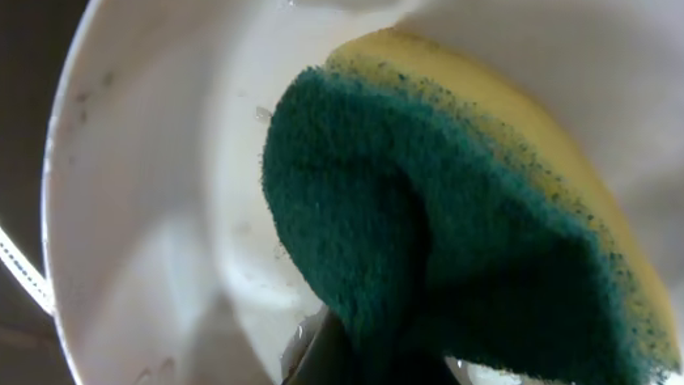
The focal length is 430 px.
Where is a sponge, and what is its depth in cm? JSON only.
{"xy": [454, 231], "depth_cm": 8.5}
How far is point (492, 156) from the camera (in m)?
0.082
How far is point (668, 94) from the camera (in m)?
0.088
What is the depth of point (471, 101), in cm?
8.4
